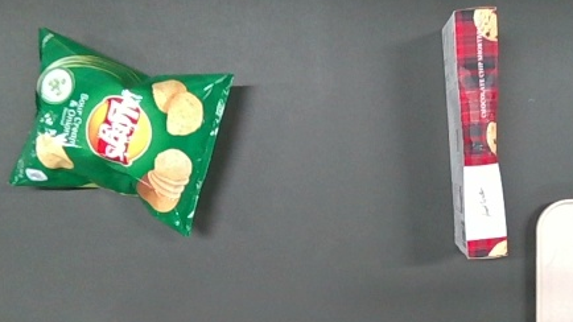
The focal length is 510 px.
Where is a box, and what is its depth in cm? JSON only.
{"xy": [475, 132], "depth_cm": 48.3}
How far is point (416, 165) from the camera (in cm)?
57.8
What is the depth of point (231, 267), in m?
0.593
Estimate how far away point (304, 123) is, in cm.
57.0
